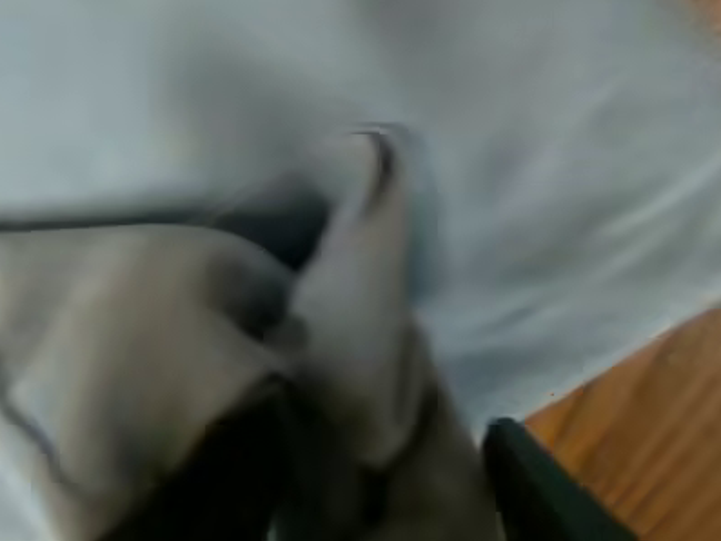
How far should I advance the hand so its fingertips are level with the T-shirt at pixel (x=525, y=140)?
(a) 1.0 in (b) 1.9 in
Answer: b
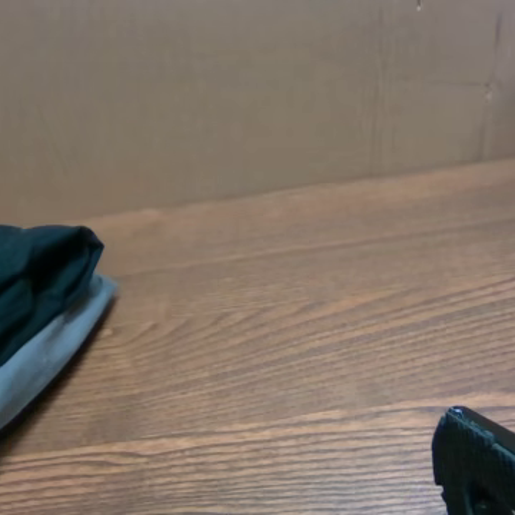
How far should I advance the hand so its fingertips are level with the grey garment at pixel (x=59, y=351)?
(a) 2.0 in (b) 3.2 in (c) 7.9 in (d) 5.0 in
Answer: c
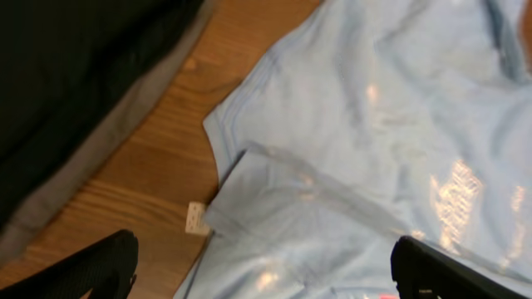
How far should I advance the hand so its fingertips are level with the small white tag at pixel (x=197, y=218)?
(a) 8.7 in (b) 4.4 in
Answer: b
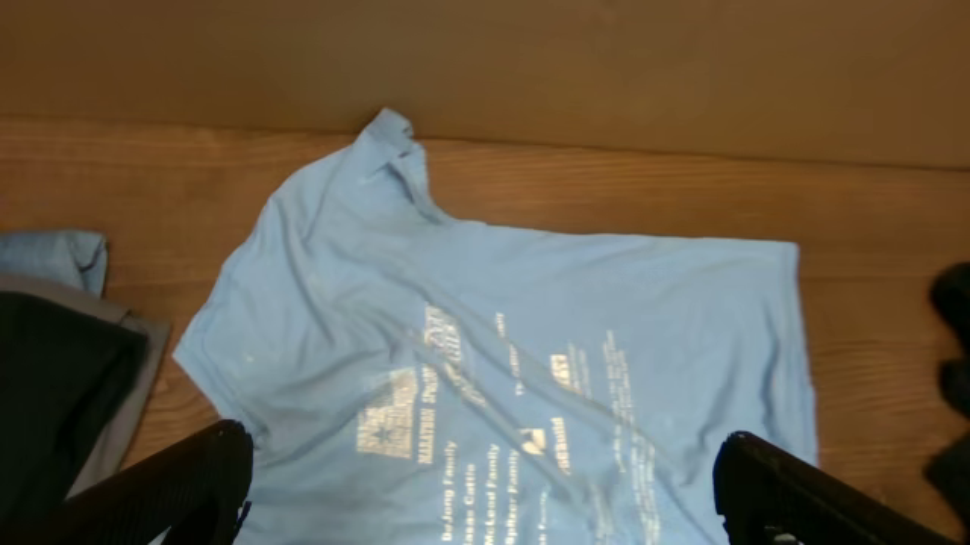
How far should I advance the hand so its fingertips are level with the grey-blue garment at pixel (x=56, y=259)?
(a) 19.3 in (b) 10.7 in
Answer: b
